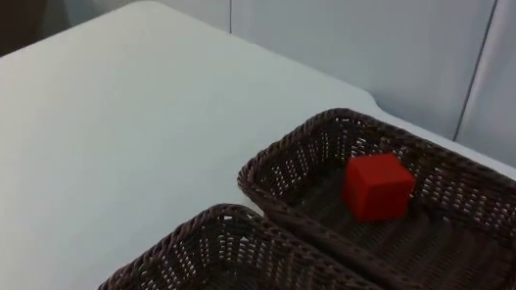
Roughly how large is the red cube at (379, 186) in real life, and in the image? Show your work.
Physical size: about 7.1 cm
Edges: (343, 190), (414, 184)
Size in the image = sqrt((414 - 343)^2 + (190 - 184)^2) = 71 px
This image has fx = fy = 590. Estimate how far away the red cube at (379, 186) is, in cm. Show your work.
Depth = focal length * physical size / size in the image = 590 * 7.1 / 71 = 59.0 cm
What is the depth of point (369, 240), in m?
0.601
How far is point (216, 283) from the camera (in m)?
0.570
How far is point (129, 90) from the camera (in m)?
0.860
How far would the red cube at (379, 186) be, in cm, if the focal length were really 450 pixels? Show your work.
Depth = focal length * physical size / size in the image = 450 * 7.1 / 71 = 45.0 cm
